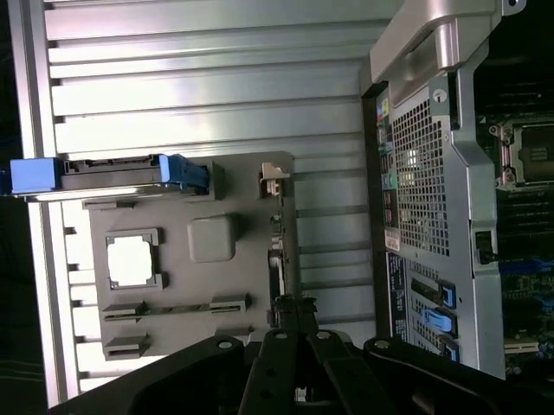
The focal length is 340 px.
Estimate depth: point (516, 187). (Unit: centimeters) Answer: 35 cm
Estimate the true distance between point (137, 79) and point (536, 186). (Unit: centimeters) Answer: 44 cm
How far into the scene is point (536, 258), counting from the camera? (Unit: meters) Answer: 0.35 m
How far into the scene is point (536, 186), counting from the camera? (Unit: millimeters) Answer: 350 mm
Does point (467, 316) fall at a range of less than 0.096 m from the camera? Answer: no
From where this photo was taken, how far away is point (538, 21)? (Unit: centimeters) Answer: 25 cm
